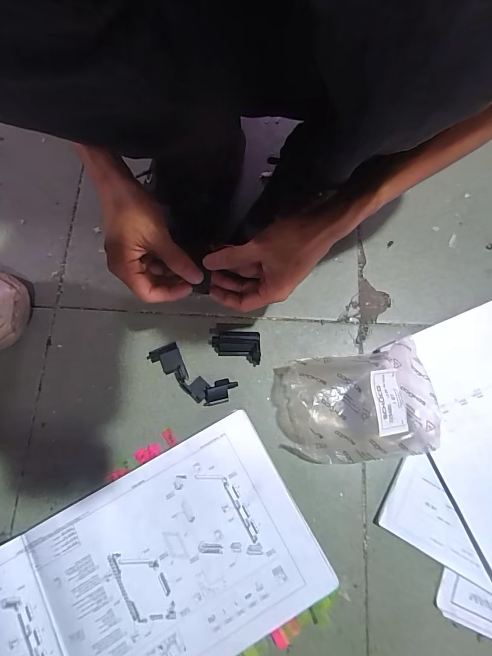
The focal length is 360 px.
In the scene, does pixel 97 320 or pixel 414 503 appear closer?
pixel 414 503

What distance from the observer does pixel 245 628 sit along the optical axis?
14.19 inches

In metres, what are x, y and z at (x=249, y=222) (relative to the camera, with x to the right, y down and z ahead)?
(0.004, -0.128, 0.441)

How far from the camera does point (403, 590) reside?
0.376 meters

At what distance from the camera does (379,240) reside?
0.493 m

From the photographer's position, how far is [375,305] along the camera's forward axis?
0.467 metres

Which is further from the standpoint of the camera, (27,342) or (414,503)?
(27,342)

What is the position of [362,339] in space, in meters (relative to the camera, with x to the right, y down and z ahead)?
(0.148, 0.015, 0.457)

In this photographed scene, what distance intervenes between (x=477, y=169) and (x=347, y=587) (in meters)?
0.564

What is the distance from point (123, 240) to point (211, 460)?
25.3 centimetres

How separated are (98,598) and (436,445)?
38.7cm

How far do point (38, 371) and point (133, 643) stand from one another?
311 mm

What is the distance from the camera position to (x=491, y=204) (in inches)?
19.89

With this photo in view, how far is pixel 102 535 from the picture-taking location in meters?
0.378

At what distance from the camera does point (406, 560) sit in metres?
0.384

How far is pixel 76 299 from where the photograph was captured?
47.9 centimetres

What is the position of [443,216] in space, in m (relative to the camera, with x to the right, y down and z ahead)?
(0.274, -0.155, 0.501)

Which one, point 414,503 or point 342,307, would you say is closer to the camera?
point 414,503

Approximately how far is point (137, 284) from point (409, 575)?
0.415m

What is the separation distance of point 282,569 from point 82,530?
0.213m

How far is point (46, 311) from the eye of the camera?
47.2 centimetres
